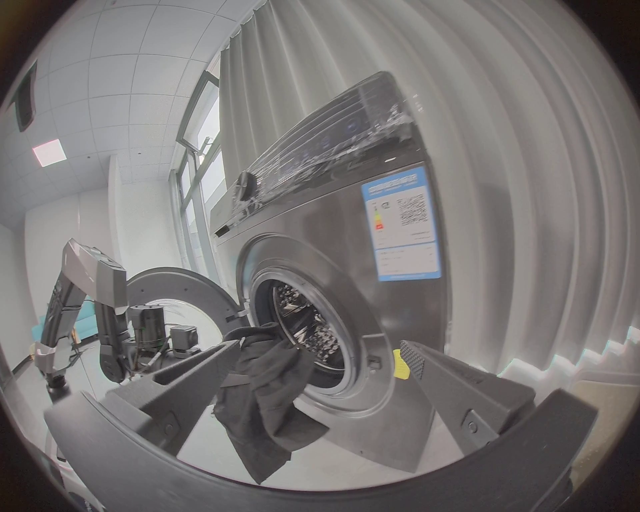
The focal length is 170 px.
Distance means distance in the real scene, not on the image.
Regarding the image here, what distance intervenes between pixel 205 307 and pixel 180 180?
4059 mm

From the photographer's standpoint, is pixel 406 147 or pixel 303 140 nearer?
pixel 406 147

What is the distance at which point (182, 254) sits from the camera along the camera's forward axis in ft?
9.81

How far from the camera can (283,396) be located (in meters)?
0.16

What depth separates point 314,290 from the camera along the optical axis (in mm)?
273

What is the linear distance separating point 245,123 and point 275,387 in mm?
1309

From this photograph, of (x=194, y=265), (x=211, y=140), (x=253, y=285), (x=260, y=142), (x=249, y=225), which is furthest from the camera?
(x=194, y=265)

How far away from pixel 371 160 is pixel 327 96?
800 mm

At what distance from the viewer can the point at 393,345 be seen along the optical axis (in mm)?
200

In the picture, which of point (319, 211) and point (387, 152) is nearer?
point (387, 152)

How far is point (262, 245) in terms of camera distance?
1.115ft

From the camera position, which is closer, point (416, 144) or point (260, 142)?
point (416, 144)

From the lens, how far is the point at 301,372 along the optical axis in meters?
0.20

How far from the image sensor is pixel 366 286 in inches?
8.10

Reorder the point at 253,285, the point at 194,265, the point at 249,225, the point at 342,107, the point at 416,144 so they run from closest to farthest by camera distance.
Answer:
the point at 416,144
the point at 342,107
the point at 249,225
the point at 253,285
the point at 194,265

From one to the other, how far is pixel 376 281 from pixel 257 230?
9.60 inches

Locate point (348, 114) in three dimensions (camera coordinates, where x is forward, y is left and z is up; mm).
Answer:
(162, -32, 160)

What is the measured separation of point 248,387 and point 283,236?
0.23m

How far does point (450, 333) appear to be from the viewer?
0.520ft

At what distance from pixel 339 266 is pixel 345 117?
181mm

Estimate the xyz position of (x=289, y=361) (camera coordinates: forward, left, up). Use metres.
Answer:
(0.202, 0.040, -0.137)

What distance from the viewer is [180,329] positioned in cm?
18.9

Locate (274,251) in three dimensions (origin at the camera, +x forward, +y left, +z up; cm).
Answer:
(32.1, 8.7, 0.9)
